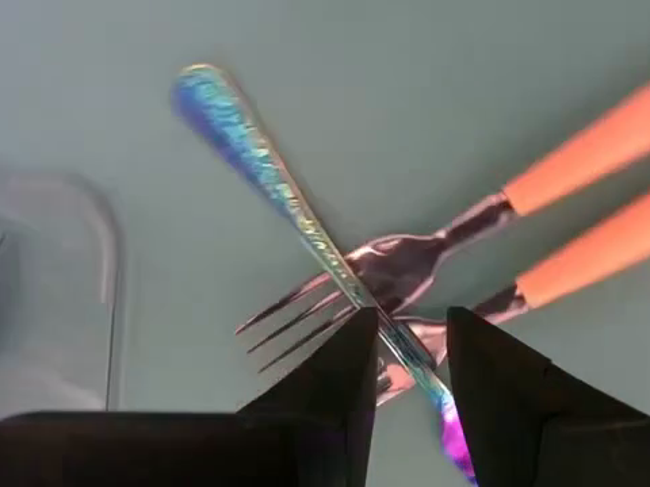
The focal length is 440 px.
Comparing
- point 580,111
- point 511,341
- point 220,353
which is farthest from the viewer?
point 220,353

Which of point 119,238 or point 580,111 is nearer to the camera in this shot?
point 580,111

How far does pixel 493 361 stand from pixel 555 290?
0.069m

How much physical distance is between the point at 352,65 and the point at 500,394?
0.354 ft

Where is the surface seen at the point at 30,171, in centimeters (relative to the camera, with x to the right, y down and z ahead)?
(-9.9, -2.5, 15.9)

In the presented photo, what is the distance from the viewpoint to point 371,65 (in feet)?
0.448

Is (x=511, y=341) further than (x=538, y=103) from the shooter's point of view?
No

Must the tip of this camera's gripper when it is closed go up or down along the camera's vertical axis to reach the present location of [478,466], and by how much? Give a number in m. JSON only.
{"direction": "down", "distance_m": 0.022}

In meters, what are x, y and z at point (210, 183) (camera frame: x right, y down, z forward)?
(-0.037, -0.020, 0.149)

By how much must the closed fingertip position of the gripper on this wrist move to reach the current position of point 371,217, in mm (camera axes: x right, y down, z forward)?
(-6, -29, 32)

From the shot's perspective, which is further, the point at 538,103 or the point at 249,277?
the point at 249,277

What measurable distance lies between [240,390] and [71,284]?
69 millimetres

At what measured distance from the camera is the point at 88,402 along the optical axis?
162mm

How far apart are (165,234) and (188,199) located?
14mm

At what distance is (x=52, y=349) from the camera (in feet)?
0.533

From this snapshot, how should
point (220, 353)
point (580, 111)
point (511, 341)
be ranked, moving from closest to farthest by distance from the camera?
point (511, 341) < point (580, 111) < point (220, 353)

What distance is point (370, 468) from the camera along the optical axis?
5.76 inches

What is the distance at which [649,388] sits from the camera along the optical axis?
128 millimetres

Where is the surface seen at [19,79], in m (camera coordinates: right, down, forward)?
(-0.102, -0.055, 0.158)

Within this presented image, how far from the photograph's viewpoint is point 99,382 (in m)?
0.161

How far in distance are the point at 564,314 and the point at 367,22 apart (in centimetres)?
11.1

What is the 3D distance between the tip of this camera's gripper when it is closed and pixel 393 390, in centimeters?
4.4

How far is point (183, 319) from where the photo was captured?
0.154 meters

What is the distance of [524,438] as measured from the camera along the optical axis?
2.37 inches

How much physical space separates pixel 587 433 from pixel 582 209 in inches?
3.98

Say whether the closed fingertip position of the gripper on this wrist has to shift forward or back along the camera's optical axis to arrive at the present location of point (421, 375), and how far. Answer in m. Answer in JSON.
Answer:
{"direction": "forward", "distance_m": 0.032}

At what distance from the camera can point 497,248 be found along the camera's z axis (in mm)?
133
